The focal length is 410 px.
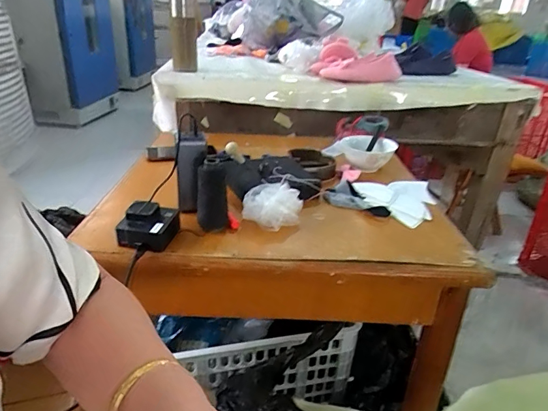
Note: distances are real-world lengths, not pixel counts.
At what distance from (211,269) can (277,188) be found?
179 mm

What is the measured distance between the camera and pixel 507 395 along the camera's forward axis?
37.76 inches

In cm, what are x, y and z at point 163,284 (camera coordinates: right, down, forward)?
(-15.9, 11.3, 59.4)

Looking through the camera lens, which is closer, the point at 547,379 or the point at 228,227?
the point at 228,227

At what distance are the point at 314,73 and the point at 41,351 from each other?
105.9 centimetres

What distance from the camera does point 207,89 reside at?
3.621ft

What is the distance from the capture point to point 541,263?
5.022ft

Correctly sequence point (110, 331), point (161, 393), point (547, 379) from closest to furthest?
point (161, 393) → point (110, 331) → point (547, 379)

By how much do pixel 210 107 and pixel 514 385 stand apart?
1.025 meters

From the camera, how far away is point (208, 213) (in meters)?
0.648

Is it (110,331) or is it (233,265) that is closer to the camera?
(110,331)

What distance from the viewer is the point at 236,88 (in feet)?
3.680

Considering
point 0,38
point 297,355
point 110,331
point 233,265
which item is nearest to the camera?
point 110,331

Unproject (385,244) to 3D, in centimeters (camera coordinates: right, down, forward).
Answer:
(17.0, 5.9, 63.1)

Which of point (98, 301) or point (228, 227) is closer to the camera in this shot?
point (98, 301)

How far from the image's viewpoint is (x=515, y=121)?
1141 millimetres

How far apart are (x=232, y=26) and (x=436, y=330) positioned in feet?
6.290

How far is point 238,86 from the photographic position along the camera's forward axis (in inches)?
44.52

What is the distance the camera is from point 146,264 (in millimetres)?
582

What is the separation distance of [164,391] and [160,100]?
96.8 centimetres

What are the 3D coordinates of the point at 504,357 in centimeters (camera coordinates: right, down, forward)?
(63.4, 41.9, 113.3)

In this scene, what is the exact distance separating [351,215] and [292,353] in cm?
29.1

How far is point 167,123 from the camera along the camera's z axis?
1.139 m
